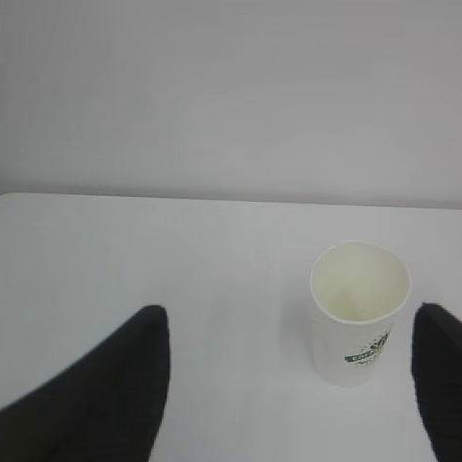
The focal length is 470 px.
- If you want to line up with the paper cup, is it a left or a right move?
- right
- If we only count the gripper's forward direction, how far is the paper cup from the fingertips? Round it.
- 29 cm
